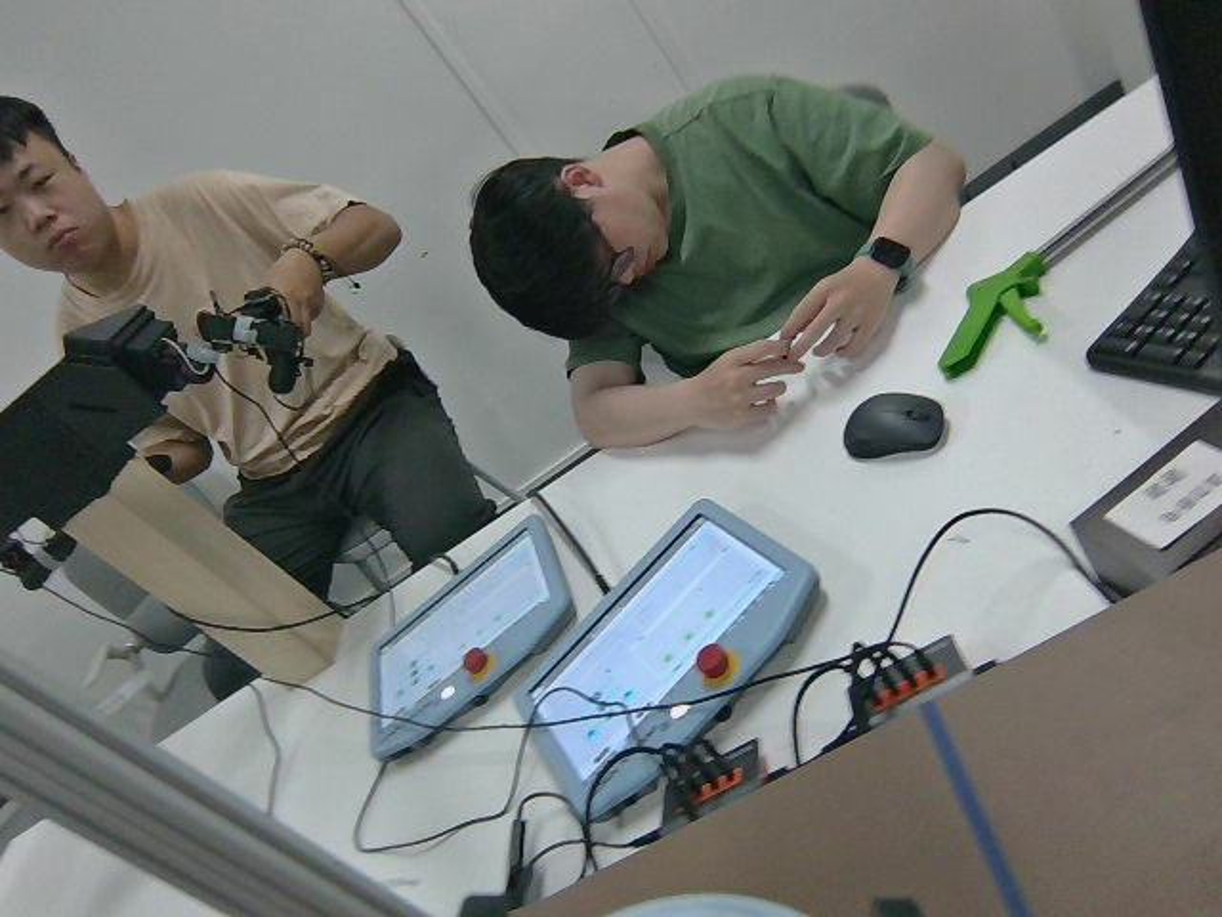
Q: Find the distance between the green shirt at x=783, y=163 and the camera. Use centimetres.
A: Close to 115.9 centimetres.
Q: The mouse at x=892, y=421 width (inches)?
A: 2.5 inches wide.
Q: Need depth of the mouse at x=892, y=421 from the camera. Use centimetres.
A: Maybe 86.0 centimetres.
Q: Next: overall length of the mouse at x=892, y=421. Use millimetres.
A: My estimate is 94 millimetres.
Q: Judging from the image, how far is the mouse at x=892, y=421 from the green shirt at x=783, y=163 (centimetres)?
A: I'd say 46.3 centimetres.
